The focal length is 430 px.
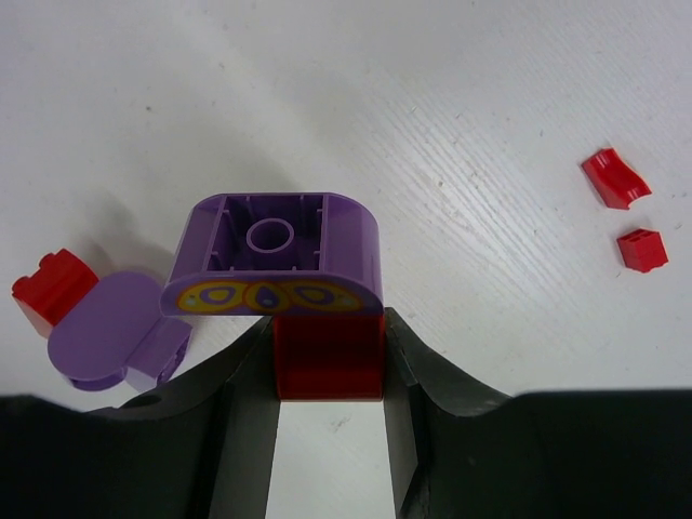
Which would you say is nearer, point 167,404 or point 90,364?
point 167,404

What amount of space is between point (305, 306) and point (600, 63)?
0.230 meters

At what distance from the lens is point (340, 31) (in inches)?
9.21

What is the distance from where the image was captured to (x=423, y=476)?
0.221 ft

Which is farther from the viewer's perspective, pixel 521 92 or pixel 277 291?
pixel 521 92

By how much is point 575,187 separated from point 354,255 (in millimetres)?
194

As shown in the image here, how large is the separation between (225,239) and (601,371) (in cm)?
26.1

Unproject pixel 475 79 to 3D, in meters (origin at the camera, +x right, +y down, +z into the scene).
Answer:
(0.071, -0.103, 0.239)

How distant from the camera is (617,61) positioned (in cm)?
23.6

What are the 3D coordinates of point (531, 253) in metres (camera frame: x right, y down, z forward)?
(0.111, -0.005, 0.258)

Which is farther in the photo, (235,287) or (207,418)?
(235,287)

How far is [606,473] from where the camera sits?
30 mm

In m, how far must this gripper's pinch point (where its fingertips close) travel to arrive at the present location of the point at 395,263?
0.117

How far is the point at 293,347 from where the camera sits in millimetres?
129

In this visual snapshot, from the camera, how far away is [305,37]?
0.235 meters

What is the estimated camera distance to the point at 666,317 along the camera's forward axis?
266 mm

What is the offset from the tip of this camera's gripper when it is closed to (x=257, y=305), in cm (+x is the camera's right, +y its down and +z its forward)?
(-2.0, -0.7, -3.2)

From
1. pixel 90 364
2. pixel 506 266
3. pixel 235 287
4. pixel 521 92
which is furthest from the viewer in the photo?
pixel 506 266

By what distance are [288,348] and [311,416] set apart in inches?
6.68

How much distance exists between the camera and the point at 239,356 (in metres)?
0.100

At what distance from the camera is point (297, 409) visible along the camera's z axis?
11.00 inches

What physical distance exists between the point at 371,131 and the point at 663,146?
0.558 feet

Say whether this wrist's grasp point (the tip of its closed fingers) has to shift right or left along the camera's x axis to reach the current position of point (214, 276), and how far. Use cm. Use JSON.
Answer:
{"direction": "left", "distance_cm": 2.9}

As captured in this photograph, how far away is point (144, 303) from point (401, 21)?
0.209 m

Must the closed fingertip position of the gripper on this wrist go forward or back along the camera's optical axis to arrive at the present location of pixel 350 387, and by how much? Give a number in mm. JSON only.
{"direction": "back", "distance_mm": 19}

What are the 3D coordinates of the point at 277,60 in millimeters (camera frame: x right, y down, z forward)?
(-39, -113, 237)

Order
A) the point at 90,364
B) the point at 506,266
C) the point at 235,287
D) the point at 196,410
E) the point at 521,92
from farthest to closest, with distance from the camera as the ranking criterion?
the point at 506,266, the point at 521,92, the point at 90,364, the point at 235,287, the point at 196,410
